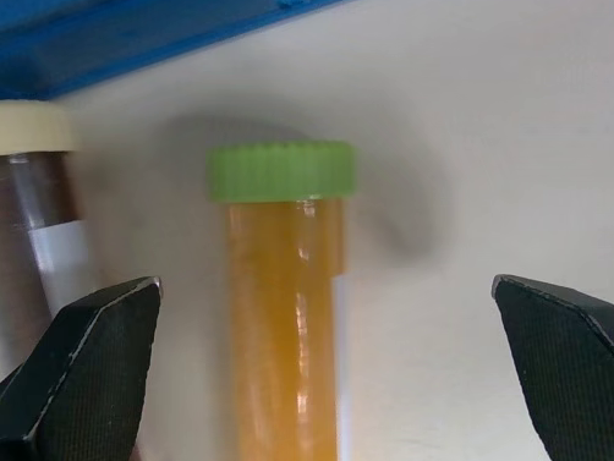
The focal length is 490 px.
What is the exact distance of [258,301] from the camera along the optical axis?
4.25 inches

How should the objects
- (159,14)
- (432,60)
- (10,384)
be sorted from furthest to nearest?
(432,60) → (159,14) → (10,384)

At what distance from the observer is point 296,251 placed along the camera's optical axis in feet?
0.346

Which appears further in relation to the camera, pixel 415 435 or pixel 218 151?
pixel 415 435

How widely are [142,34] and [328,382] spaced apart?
0.089m

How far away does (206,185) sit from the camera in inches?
4.97

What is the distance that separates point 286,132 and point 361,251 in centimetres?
3.6

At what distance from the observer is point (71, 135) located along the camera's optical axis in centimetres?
11.8

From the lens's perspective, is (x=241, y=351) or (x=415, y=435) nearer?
(x=241, y=351)

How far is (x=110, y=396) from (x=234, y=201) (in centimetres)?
4.7

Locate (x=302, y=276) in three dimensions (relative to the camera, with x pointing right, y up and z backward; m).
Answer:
(-0.001, -0.010, -0.107)

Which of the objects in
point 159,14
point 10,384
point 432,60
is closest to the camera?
point 10,384

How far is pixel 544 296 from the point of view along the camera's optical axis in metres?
0.083

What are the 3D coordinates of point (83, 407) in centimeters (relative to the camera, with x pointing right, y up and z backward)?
(-3.0, -2.4, -6.4)

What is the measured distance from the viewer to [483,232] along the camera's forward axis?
0.125 meters

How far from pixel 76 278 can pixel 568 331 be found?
10.5cm

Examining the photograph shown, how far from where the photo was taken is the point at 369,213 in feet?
0.413

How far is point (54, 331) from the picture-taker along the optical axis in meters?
0.068

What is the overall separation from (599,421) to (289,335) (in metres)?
0.058

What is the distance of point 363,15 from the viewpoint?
0.121 metres

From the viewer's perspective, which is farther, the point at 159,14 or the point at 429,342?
the point at 429,342

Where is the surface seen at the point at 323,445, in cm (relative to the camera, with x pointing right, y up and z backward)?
(0.4, -4.9, -10.9)

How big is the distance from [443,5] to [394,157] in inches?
1.47
